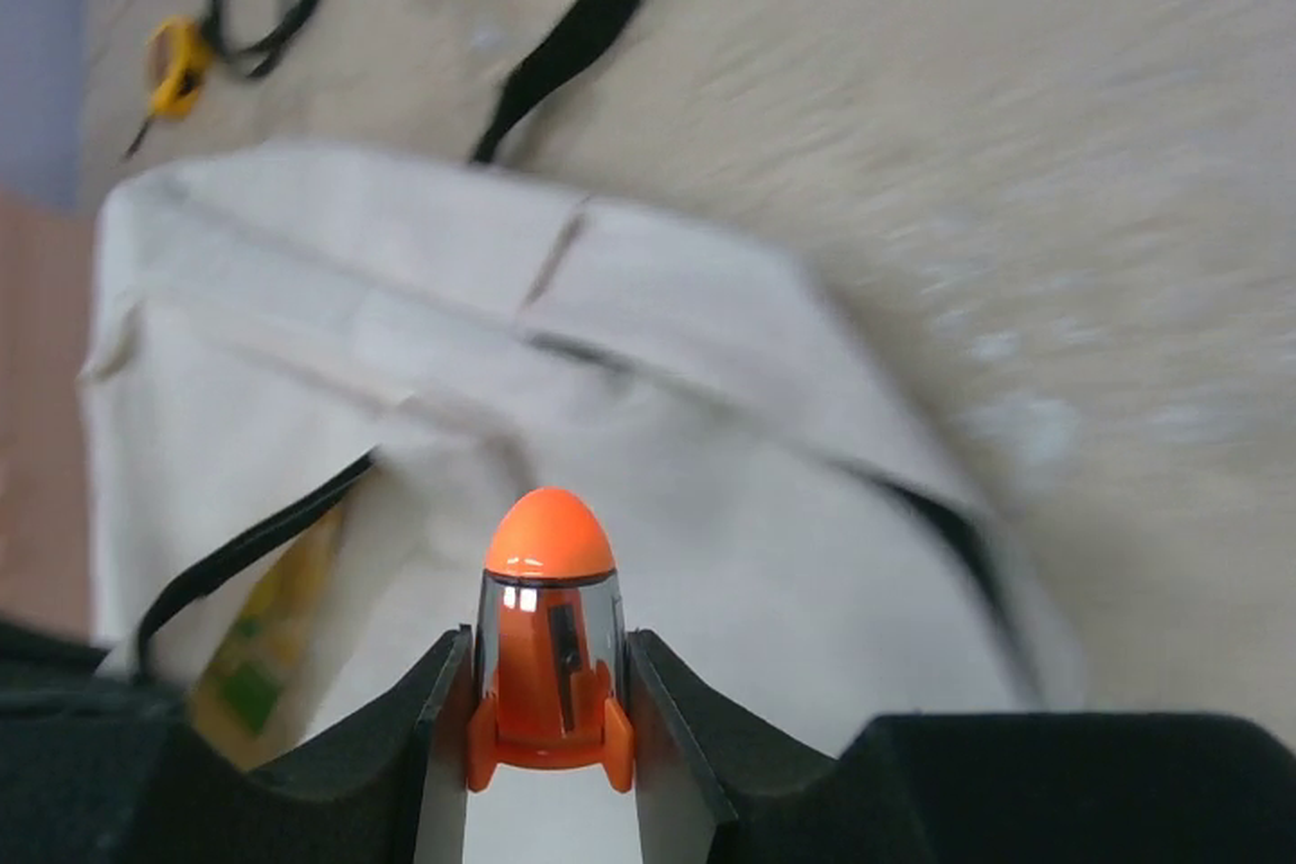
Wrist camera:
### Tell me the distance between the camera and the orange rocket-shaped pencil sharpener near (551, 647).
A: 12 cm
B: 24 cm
A

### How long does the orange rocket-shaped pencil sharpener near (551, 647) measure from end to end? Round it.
4 cm

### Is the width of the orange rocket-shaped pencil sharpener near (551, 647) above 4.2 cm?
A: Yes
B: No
B

